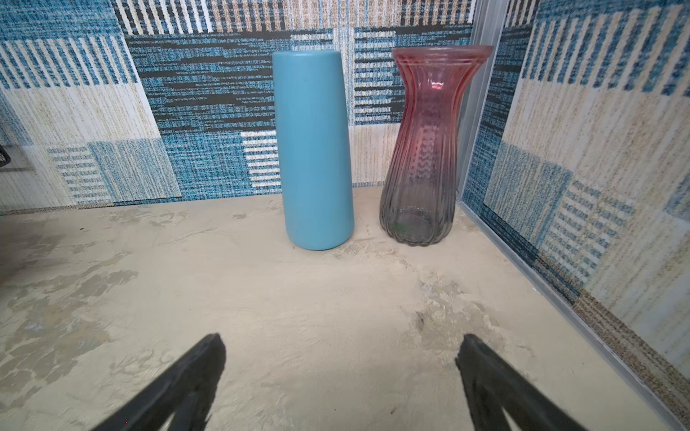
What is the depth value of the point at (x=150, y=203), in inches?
Roughly 17.6 in

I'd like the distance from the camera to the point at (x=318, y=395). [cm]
Roughly 19.3 cm

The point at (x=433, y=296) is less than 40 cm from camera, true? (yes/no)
Yes

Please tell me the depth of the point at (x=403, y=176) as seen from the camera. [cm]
Roughly 30.0 cm

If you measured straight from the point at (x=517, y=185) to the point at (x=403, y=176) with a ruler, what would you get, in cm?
Roughly 20.6 cm

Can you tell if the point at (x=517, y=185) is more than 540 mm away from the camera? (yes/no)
No

